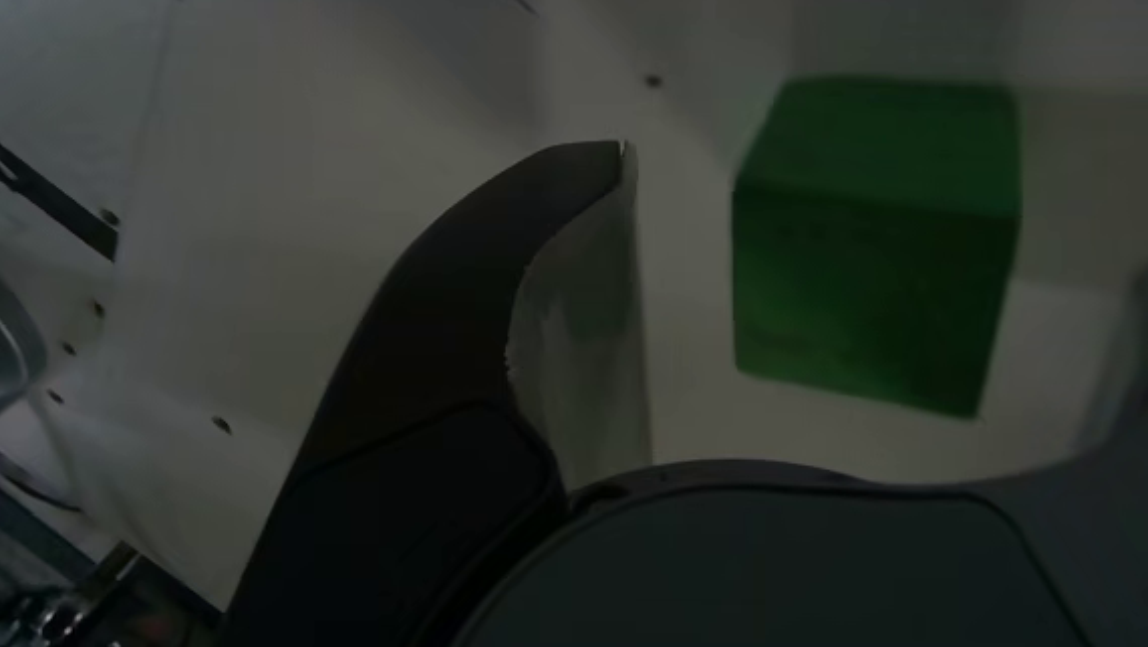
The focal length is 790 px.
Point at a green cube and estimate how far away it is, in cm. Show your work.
Location: (879, 246)
Edge pixels: (735, 204), (1013, 259)
Size in the image = √((1013 - 735)² + (259 - 204)²) = 283 px
Actual size ≈ 3.7 cm
Distance = focal length · actual size / size in the image = 790 · 3.7 / 283 = 10.3 cm
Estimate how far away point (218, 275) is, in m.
0.26
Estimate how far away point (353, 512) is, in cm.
6.6
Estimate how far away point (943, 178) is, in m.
0.11
